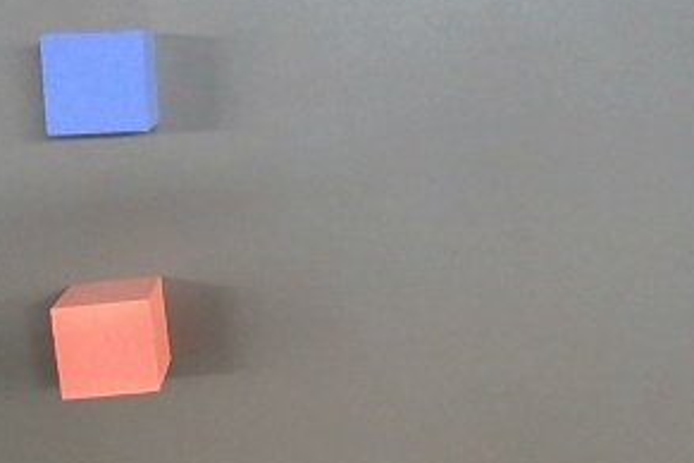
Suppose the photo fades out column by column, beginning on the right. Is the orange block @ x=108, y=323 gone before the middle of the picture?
no

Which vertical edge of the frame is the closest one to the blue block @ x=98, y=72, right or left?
left

